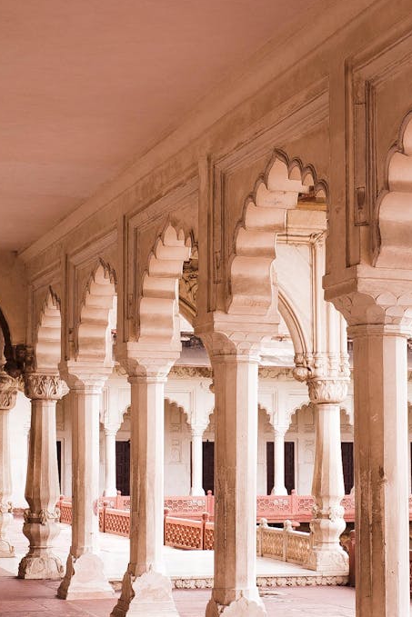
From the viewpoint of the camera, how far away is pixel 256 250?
815cm

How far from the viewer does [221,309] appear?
8.27 metres

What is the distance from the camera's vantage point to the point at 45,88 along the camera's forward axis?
26.5 ft

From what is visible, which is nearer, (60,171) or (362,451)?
(362,451)

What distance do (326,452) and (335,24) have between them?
8844mm

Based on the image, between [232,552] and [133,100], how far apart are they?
3.18 m

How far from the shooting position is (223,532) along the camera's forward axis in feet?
27.6

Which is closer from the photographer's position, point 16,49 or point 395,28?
point 395,28

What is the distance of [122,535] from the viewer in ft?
68.7

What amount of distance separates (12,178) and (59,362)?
294 cm

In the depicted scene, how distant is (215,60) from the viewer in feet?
24.7

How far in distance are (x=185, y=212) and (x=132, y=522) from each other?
9.28ft

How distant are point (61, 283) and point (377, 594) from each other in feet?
23.6

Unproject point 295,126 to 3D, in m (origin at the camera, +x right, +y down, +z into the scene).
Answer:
(0.53, -1.09, 7.28)

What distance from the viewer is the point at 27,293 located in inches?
574

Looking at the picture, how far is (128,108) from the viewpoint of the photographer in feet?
28.0

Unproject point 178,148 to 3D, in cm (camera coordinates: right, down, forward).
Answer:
(-20, -120, 916)

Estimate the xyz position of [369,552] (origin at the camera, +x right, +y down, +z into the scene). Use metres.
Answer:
(0.86, 1.29, 6.32)

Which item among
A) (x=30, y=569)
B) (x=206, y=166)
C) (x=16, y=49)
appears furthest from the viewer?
(x=30, y=569)

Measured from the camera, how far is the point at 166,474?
3045cm

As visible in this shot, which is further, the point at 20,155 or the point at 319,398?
the point at 319,398

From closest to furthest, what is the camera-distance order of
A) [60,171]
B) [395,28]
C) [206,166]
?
1. [395,28]
2. [206,166]
3. [60,171]

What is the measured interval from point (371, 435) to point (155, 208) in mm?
4010
